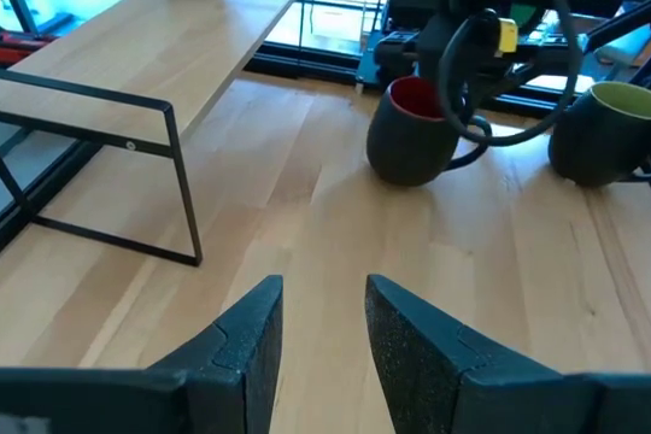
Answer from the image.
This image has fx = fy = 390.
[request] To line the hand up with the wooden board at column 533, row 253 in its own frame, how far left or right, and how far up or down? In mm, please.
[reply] Right: 261 mm, down: 124 mm
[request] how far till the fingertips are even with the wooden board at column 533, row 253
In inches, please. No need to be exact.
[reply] Around 12 in
